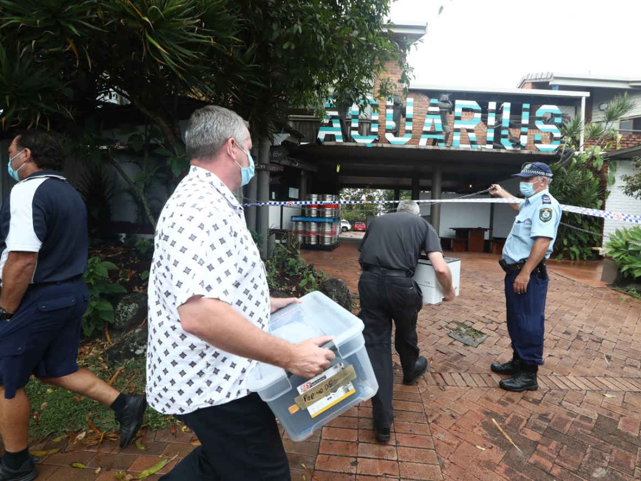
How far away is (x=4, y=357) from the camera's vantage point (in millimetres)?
1998

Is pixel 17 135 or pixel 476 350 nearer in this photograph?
pixel 17 135

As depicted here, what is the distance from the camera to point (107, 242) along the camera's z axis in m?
5.75

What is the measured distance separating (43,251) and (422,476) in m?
2.43

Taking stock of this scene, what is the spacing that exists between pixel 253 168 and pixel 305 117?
368 inches

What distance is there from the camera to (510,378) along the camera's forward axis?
3.24 metres

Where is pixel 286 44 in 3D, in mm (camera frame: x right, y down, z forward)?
(-311, -1807, 3530)

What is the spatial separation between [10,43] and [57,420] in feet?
9.39

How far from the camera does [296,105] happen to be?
210 inches

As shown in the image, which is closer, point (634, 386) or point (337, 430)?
point (337, 430)

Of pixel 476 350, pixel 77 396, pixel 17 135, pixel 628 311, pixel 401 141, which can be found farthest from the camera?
pixel 401 141

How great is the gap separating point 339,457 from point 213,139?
1.99 metres

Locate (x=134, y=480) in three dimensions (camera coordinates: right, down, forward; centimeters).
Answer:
(-100, 129, 210)

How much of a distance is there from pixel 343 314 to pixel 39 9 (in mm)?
2952

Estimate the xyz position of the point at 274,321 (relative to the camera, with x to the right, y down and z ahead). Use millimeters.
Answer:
(-200, 358, 1701)

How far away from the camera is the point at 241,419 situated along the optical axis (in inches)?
50.2

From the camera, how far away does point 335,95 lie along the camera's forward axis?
215 inches

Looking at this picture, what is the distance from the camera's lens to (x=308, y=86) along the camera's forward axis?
439 centimetres

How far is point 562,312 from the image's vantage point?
17.7 feet

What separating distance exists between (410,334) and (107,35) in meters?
3.34

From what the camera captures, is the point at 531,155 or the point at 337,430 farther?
the point at 531,155

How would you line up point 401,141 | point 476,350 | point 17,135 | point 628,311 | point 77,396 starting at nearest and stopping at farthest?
point 17,135 < point 77,396 < point 476,350 < point 628,311 < point 401,141

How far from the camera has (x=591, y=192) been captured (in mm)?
10101
